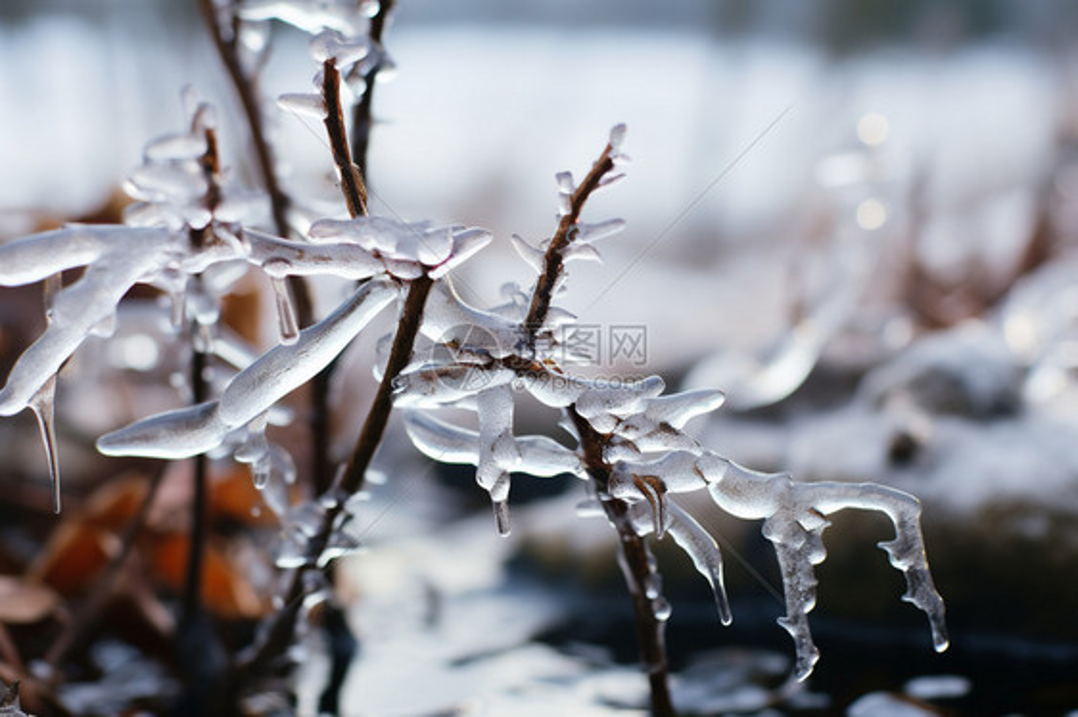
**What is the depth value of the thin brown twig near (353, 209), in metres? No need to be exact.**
0.31 m

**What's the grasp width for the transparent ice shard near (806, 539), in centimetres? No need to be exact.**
3 cm

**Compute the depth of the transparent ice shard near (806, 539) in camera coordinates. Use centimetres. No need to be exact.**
33 cm

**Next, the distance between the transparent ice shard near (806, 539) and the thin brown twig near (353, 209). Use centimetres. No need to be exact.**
12 cm

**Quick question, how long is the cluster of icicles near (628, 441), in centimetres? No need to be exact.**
12 cm

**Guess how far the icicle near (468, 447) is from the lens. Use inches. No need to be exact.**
13 in

